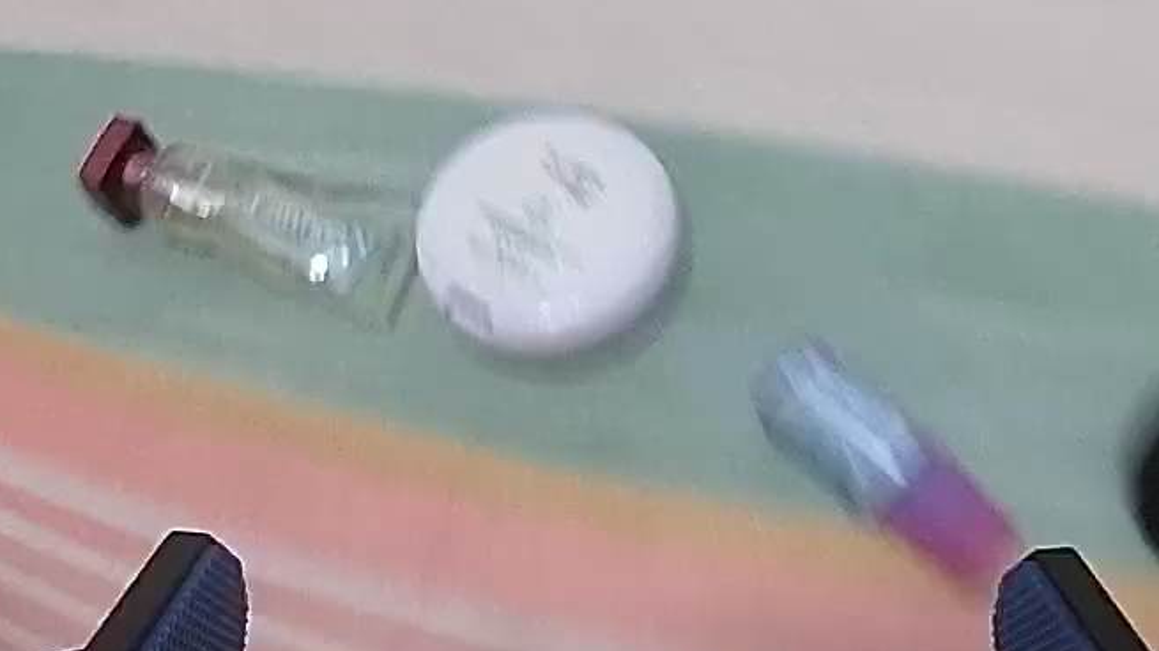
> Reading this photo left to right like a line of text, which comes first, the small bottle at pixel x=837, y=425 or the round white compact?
the round white compact
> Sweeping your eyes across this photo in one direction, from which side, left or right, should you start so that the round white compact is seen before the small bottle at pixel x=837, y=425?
left
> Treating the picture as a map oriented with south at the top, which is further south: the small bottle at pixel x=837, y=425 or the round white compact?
the round white compact
